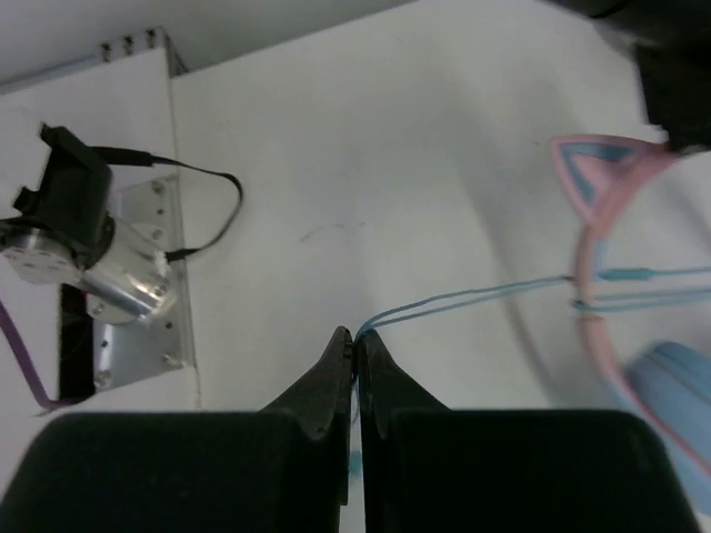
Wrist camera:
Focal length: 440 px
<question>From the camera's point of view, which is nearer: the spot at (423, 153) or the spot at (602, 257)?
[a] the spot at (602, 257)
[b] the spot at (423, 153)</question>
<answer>a</answer>
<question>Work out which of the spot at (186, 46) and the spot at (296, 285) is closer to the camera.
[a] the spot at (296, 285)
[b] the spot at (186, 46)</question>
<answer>a</answer>
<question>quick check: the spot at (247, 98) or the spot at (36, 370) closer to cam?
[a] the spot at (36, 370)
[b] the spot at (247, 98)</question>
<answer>a</answer>
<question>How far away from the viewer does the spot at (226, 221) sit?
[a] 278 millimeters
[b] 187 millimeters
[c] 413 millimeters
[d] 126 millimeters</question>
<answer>c</answer>
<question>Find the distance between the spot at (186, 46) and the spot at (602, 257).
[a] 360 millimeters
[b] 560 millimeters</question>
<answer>b</answer>
